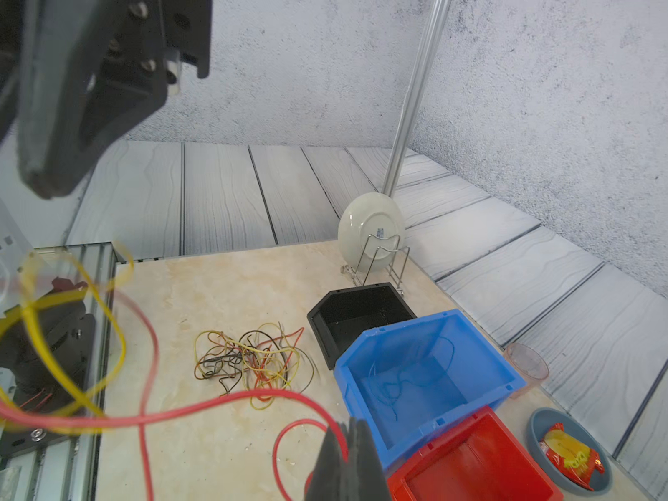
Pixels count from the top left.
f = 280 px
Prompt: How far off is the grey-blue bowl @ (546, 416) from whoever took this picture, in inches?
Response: Roughly 18.4 in.

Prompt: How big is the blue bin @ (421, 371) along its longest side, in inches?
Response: around 9.5 in

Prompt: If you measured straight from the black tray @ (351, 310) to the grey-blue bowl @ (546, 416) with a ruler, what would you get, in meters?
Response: Straight line: 0.371 m.

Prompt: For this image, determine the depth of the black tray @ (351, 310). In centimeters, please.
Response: Close to 57.0 cm.

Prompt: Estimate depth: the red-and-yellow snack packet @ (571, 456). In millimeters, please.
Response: Somewhere near 409 mm.

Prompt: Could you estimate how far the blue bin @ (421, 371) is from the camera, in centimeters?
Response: Approximately 51.8 cm.

